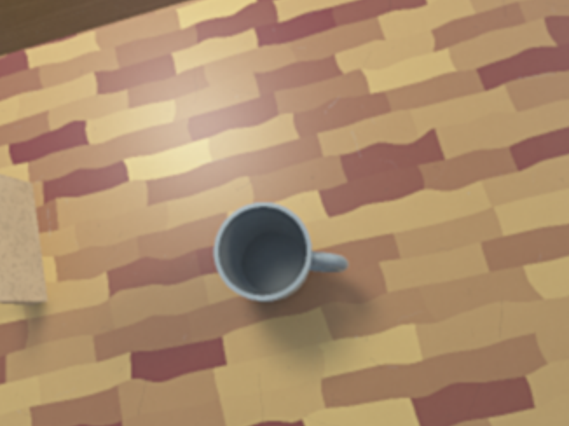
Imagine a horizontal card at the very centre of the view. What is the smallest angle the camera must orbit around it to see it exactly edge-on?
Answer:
76 degrees.
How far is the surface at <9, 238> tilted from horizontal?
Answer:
79 degrees.
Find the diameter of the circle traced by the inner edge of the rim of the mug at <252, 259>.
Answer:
7 centimeters.
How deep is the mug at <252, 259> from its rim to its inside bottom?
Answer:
8 centimeters.
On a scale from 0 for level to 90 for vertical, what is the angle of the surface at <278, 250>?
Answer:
0 degrees.
